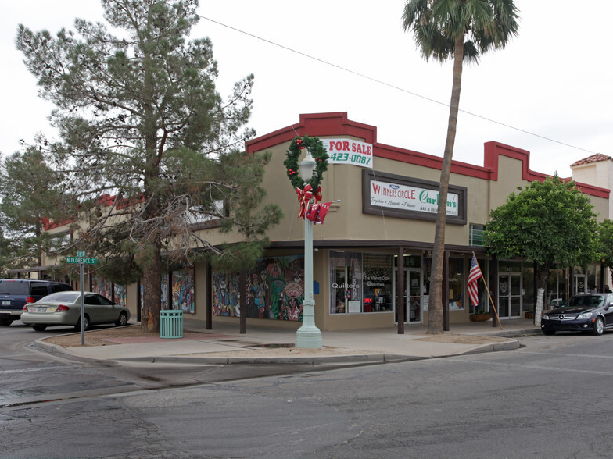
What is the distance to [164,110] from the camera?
52.8ft

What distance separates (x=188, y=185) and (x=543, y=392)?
34.1 ft

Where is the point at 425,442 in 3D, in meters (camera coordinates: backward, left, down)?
(-5.91, -1.27, 2.26)

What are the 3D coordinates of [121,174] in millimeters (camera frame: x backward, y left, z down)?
(-15864, 5197, -1550)

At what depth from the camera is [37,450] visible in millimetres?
5775

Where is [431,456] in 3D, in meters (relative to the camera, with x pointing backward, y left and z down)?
(-5.45, -1.23, 2.23)

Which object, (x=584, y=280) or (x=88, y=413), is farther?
(x=584, y=280)

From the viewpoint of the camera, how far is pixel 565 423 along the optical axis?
22.0ft

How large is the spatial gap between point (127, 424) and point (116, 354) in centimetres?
668

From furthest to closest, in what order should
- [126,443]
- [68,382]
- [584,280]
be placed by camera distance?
1. [584,280]
2. [68,382]
3. [126,443]

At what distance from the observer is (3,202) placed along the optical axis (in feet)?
72.0

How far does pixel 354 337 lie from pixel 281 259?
16.4 ft

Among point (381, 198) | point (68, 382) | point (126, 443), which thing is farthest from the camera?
point (381, 198)

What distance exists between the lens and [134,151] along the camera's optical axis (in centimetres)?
1559

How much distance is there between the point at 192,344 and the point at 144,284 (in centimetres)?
414

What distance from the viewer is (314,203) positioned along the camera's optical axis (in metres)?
13.9

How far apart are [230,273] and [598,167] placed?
21267mm

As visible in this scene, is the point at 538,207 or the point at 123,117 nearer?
the point at 123,117

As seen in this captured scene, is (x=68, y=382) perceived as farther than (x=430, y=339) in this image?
No

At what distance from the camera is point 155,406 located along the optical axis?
25.7 feet

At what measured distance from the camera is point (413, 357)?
13.0 meters

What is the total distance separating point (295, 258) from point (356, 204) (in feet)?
9.81

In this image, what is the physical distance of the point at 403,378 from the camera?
10107 mm
